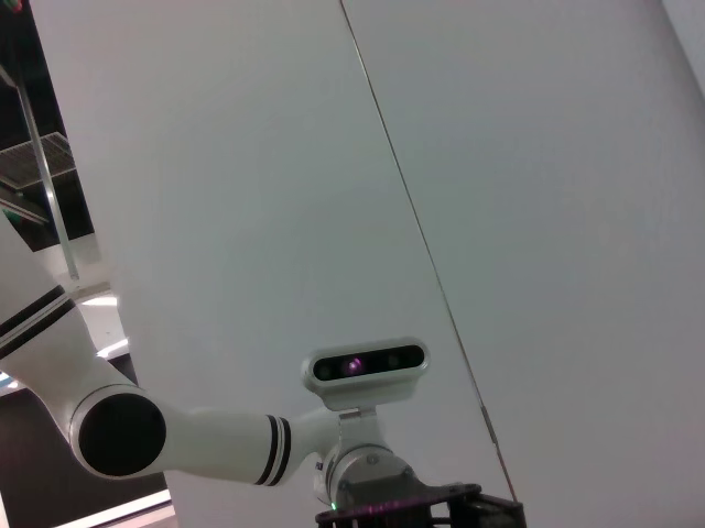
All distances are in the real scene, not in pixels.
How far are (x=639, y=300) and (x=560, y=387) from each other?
140mm

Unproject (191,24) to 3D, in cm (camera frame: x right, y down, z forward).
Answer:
(-22.1, -31.7, 88.2)

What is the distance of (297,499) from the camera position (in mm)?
790

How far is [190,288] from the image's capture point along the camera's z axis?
32.93 inches

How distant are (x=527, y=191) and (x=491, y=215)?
51mm

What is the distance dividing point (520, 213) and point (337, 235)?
227mm

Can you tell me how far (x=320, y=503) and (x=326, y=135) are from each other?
1.476ft

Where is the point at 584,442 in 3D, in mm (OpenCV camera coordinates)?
(261, 206, 782)

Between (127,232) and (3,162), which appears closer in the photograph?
(127,232)

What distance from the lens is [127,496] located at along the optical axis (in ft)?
15.33

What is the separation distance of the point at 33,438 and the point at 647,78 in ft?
16.28

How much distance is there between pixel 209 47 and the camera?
877mm

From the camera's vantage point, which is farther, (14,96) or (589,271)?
(14,96)

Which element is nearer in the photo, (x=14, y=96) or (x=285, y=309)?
(x=285, y=309)

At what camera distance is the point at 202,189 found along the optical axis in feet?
2.80

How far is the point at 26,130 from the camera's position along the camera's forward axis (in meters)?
3.88

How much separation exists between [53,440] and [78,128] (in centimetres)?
448.5

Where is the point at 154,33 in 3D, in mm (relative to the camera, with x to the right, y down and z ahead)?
(-270, -306, 885)

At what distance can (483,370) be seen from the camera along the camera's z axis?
79.8cm

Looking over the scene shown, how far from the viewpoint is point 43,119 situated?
3.81 meters

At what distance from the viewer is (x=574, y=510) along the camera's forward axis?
77.3 centimetres
